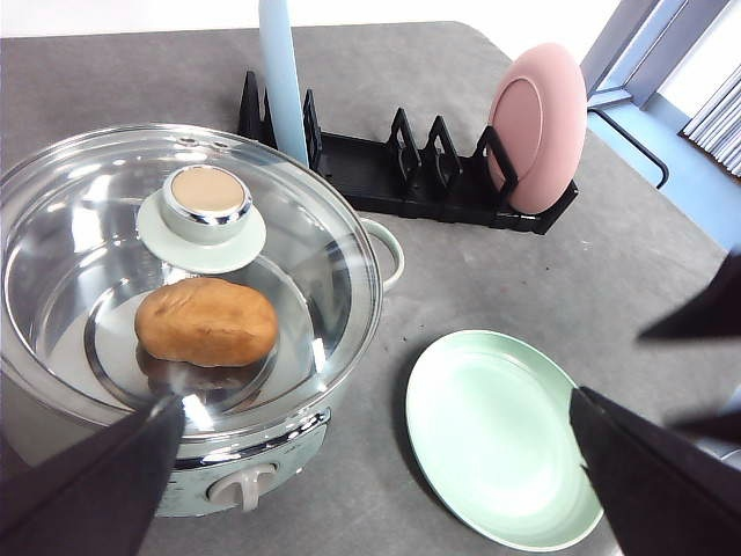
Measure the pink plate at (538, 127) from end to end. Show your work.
Actual span ≈ 19.2 cm
Endpoints: (537, 45), (537, 212)
Span in the image = 212 − 45 = 167 px
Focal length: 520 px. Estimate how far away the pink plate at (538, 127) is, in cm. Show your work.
Distance from the camera = focal length × actual span / span in the image = 520 × 19.2 / 167 = 59.8 cm
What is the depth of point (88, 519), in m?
0.08
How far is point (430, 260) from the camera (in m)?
0.61
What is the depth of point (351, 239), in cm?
39.5
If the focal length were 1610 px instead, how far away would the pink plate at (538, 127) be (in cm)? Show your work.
Distance from the camera = focal length × actual span / span in the image = 1610 × 19.2 / 167 = 185.1 cm
